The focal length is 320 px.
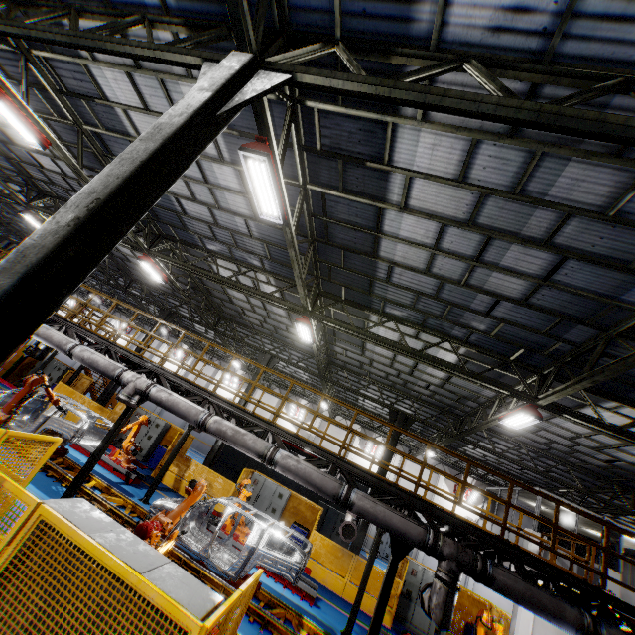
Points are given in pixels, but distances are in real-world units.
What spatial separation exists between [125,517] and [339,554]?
8.76 meters

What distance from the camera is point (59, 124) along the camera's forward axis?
10242mm

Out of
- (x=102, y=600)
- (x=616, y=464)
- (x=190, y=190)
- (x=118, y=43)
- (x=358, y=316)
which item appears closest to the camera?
(x=102, y=600)

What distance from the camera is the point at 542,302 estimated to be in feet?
24.5

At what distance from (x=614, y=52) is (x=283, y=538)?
1110cm

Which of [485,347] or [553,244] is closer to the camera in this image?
[553,244]

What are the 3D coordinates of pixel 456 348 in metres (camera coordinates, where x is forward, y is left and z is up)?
(11.01, -4.83, -1.08)

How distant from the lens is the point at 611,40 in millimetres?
3662

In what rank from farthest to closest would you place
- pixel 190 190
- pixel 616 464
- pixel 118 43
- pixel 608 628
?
pixel 616 464 → pixel 190 190 → pixel 608 628 → pixel 118 43

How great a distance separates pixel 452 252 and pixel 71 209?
278 inches

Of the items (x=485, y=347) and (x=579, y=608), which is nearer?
(x=579, y=608)

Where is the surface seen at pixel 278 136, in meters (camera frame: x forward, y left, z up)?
(6.85, 0.85, 3.91)

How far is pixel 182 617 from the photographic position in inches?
104

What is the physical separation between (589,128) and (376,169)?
360 centimetres

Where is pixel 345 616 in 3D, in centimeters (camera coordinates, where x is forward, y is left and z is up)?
(1091, -97, -1028)

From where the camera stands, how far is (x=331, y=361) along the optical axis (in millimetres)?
18422

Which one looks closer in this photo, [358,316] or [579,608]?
[579,608]

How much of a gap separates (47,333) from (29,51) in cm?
757

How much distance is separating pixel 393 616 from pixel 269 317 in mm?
13507

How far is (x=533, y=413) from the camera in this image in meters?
9.37

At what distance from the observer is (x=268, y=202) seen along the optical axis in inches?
255

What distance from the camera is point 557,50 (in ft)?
12.9

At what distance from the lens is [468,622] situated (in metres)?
13.2
